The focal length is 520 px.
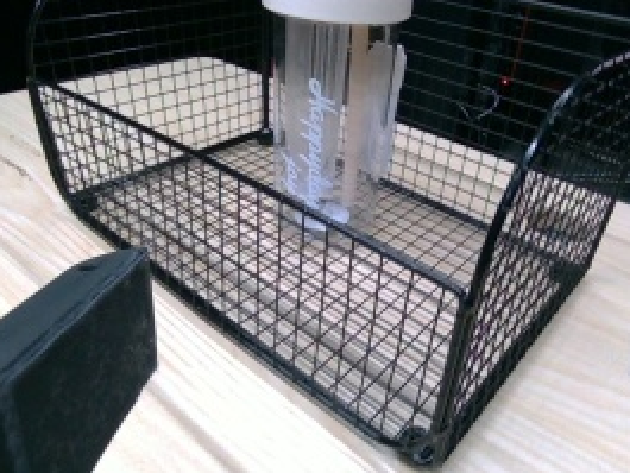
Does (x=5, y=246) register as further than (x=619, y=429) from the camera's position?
Yes

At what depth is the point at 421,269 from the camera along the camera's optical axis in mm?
176

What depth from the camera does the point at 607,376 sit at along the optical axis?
0.28 metres

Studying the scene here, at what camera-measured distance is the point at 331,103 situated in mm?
295

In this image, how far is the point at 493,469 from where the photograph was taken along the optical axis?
230 mm

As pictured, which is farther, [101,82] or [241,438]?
[101,82]

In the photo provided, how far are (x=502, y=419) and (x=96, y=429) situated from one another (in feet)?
0.74

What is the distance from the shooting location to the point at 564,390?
26.9 cm

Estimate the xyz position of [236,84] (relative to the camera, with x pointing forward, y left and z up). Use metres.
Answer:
(0.659, 0.099, 0.193)

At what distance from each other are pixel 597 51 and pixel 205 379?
1575mm

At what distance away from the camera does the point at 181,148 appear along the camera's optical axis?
0.25m

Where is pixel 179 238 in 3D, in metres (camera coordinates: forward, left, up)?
(0.364, 0.093, -0.002)

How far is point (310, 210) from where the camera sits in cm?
20.3

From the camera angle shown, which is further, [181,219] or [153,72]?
[153,72]

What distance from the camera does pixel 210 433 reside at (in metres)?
0.24

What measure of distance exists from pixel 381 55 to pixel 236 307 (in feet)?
0.55

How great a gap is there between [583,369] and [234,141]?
1.146 ft

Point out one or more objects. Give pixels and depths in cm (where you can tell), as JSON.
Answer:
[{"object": "basket", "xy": [196, 238]}, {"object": "bottle", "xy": [331, 120], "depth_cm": 30.0}]
